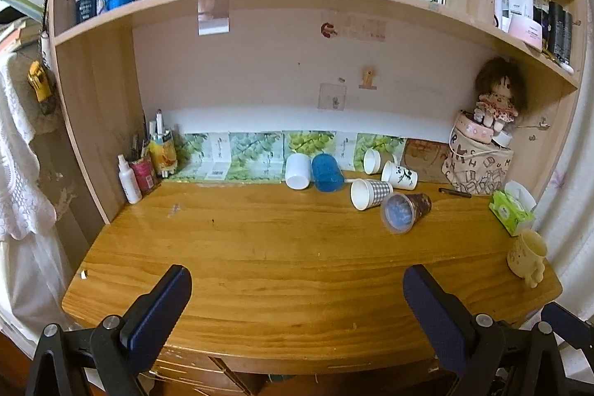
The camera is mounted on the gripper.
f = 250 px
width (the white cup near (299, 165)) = 2.5 in.
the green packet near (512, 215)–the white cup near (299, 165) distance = 23.4 in.
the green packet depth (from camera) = 19.0 in.
